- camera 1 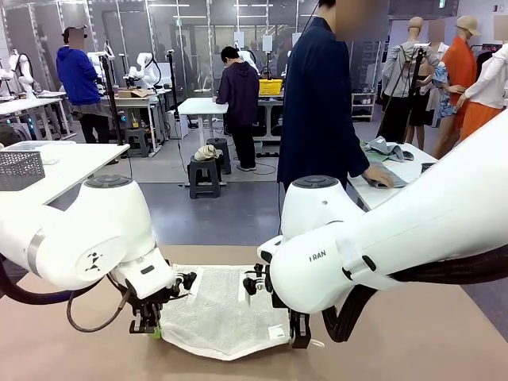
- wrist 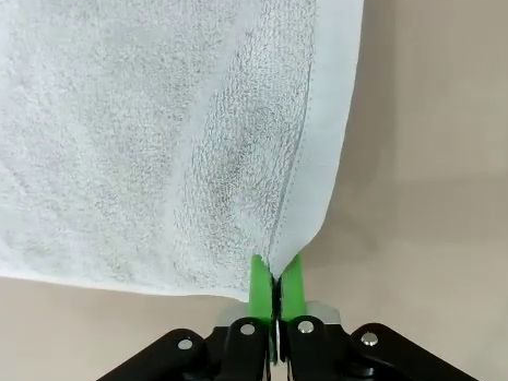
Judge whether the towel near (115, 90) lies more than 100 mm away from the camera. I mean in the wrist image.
Yes.
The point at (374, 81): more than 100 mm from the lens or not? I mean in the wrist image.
Yes.
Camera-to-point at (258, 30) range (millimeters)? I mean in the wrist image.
158 mm.
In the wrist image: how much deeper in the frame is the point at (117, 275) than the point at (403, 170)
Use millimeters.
45 mm.
